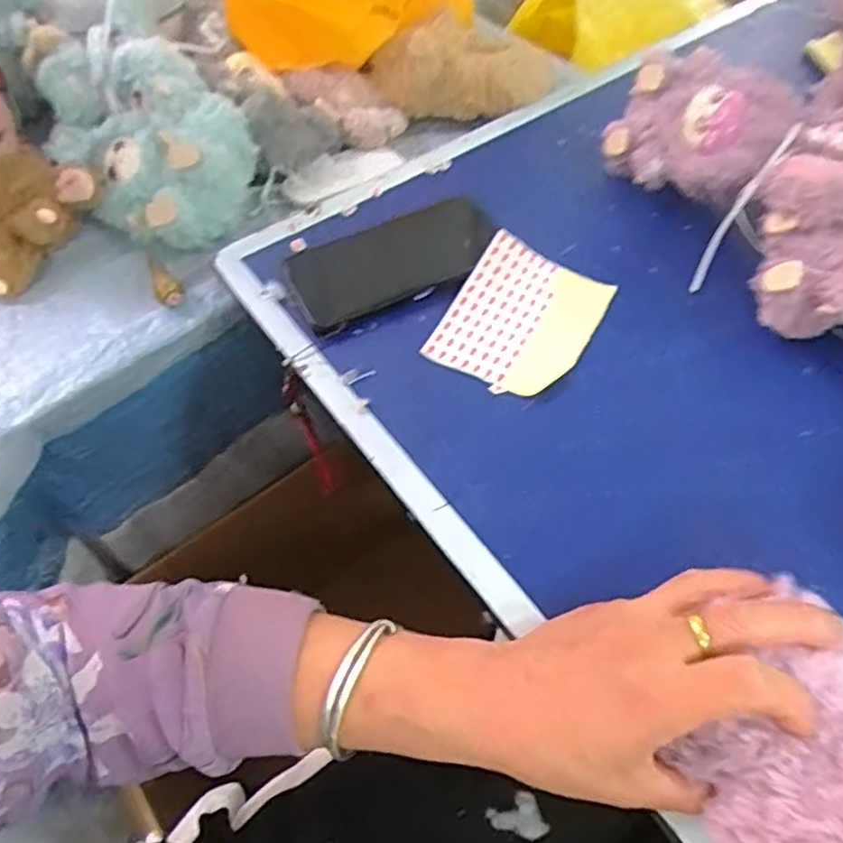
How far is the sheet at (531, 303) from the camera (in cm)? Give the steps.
Endpoints: (558, 264), (492, 393)
True span ~ 10.4 cm
Span in pixels = sqrt((558 - 492)**2 + (393 - 264)**2) = 145 px
Focal length ~ 660 px
Depth = focal length * true span / span in pixels = 660 * 10.4 / 145 = 47.3 cm
